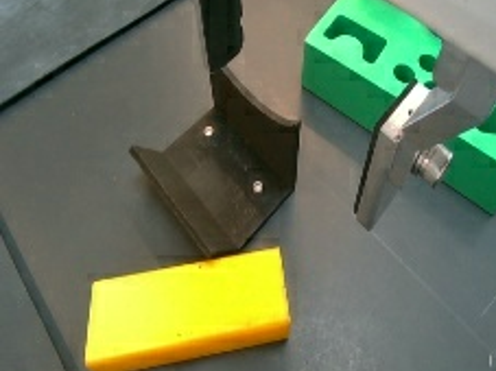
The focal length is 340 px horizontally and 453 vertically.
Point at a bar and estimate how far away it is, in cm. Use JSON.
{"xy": [189, 313], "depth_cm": 25.7}
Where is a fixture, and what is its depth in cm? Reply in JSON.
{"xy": [219, 169], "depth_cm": 34.6}
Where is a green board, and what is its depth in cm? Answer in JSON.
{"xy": [350, 20], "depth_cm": 38.8}
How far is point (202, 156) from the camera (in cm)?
35.4
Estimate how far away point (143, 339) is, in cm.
24.8
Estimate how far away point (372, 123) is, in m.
0.368
